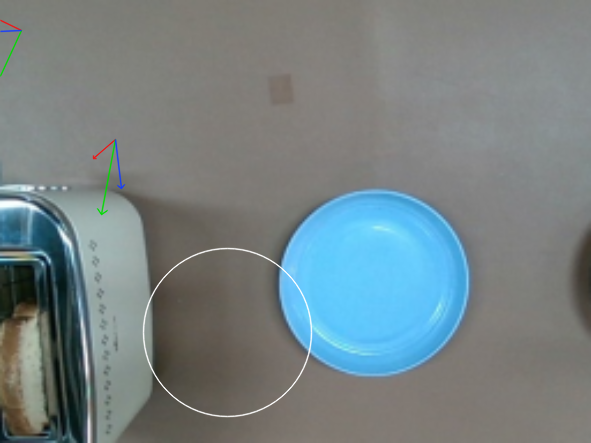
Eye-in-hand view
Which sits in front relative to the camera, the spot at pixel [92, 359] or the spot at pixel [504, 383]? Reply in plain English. The spot at pixel [92, 359], by the look of it.
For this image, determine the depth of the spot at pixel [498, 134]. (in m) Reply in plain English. The camera is 0.568 metres from the spot at pixel [498, 134].
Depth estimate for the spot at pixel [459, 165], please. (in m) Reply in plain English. Looks like 0.572 metres.
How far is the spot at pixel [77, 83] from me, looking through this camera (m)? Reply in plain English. That's 0.578 metres.
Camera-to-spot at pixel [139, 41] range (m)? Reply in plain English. The camera is 0.573 metres from the spot at pixel [139, 41].
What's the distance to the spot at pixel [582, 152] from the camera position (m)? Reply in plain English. Somewhere near 0.566 metres.
